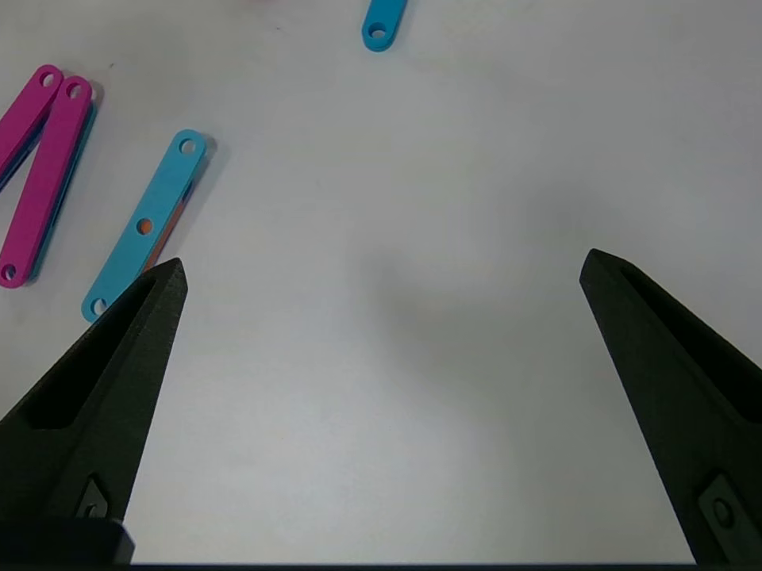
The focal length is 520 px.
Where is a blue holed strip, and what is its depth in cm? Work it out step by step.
Position in the image: (176, 173)
Edges: (130, 219), (164, 238)
Size in the image = sqrt((164 - 130)^2 + (238 - 219)^2) = 39 px
True size ≈ 2.2 cm
Depth = focal length * true size / size in the image = 520 * 2.2 / 39 = 29.3 cm
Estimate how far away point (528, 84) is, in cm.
27.4
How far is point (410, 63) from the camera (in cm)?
28.5
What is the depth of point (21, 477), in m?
0.071
